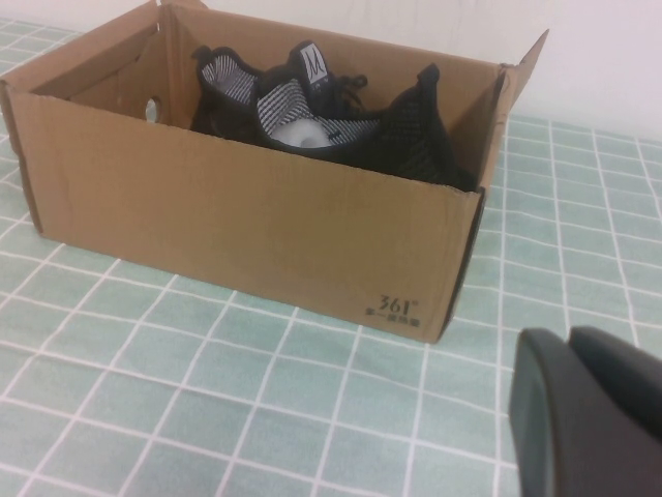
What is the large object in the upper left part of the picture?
It is an open box with dark items inside it.

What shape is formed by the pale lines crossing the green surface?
The pale lines form a grid of four-sided cells.

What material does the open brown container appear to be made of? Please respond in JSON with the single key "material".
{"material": "cardboard"}

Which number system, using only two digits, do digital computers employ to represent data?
The binary system

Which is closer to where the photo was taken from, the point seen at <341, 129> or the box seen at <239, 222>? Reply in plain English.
The box is nearer.

